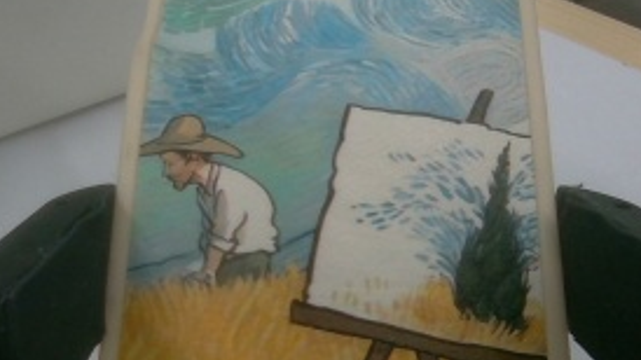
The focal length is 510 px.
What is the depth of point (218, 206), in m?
0.077
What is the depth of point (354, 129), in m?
0.079
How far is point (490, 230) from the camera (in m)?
0.076
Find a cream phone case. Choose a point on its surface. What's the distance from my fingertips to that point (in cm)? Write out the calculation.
Where the fingertips would meet: at (327, 202), depth ≈ 11.2 cm
Cream phone case: at (338, 307), depth ≈ 7.3 cm
Forward = object depth - fingertip depth = 7.3 - 11.2 = -3.9 cm
Right of the fingertips ≈ -0.2 cm
Down from the fingertips ≈ 1.3 cm
Total distance = √(forward² + right² + down²) = √((-3.9)² + (-0.2)² + 1.3²) = 4.1 cm
